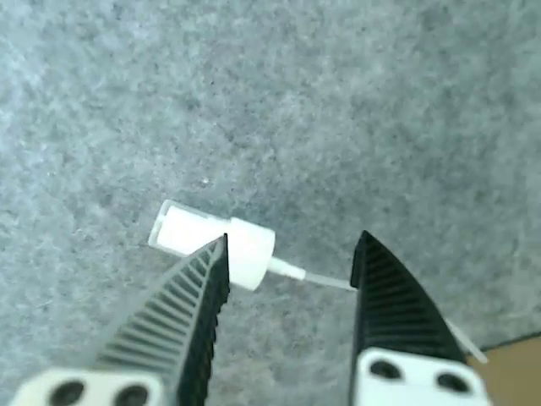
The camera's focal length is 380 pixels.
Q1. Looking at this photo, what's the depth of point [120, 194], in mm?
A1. 145 millimetres

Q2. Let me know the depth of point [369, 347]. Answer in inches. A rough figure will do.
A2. 3 inches

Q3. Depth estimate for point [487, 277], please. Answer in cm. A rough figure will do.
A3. 17 centimetres

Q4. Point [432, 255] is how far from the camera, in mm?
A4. 161 millimetres

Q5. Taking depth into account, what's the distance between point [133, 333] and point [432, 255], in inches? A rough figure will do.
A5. 5 inches

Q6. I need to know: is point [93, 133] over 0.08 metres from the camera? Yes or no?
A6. Yes

